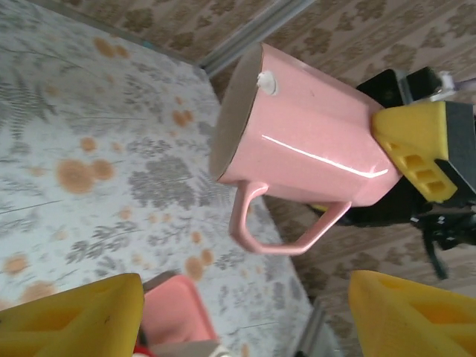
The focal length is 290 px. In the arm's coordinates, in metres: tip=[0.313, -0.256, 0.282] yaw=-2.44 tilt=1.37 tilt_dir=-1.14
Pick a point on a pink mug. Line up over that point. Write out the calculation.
Pink mug: at (293, 140)
Going straight down, the gripper lands: left of the picture
Gap right in the picture ≈ 0.012 m
Gap up in the picture ≈ 0.071 m
Picture right, in the arm's axes = (cos(yaw), sin(yaw)) = (cos(-2.44), sin(-2.44)) = (-0.764, -0.645)
Picture up, in the arm's axes = (-sin(yaw), cos(yaw)) = (0.645, -0.764)
Move = gap right * picture right + gap up * picture up = 0.012 * (-0.764, -0.645) + 0.071 * (0.645, -0.764) = (0.037, -0.062) m
Target = tip + move = (0.313, -0.256) + (0.037, -0.062) = (0.350, -0.318) m
Length of the move = sqrt(0.037^2 + (-0.062)^2) = 0.072 m
Lined up before moving (within 0.02 m)? 0.072 >= 0.02, so no
